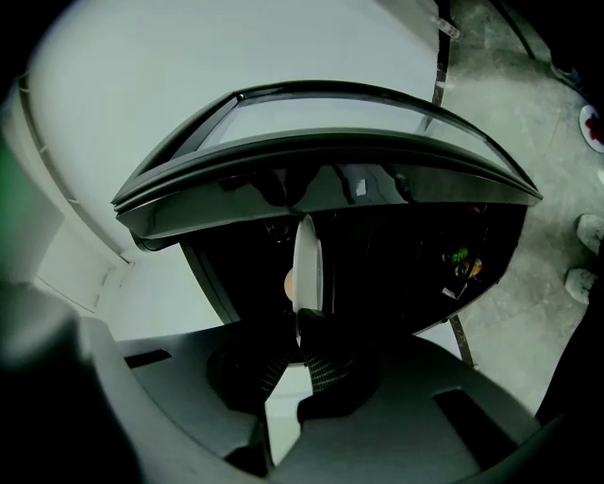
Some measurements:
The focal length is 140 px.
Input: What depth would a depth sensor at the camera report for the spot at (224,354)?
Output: 1.9 inches
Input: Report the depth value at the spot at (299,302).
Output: 4.3 inches
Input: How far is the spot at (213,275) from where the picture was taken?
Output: 5.9 inches
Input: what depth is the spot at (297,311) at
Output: 4.2 inches
